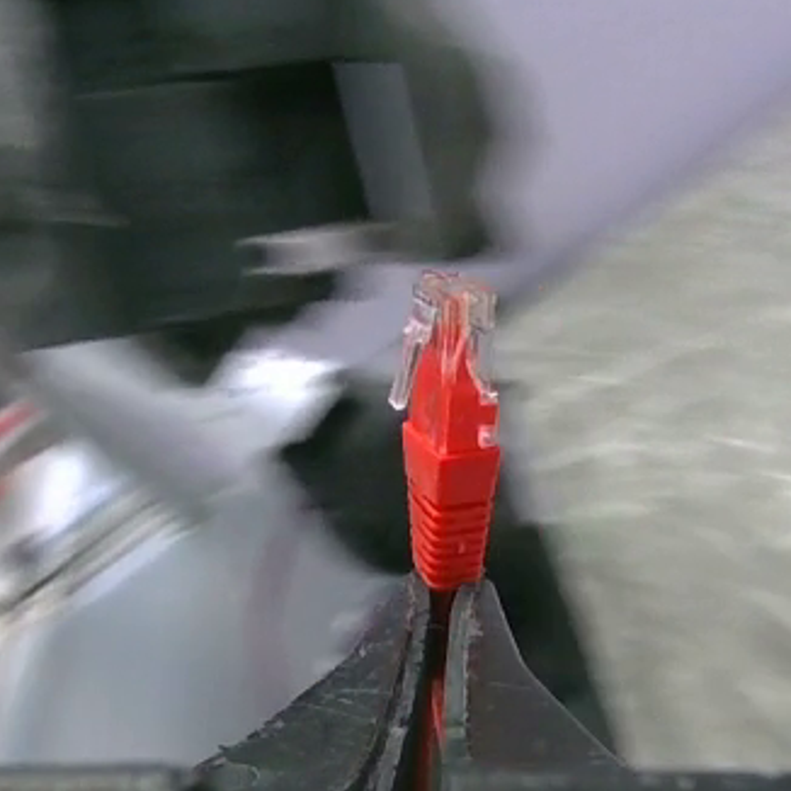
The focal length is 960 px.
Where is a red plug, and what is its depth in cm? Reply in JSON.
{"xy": [442, 387], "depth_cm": 12.2}
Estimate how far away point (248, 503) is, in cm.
79.2
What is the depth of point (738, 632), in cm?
43.1
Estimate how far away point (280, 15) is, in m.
0.21
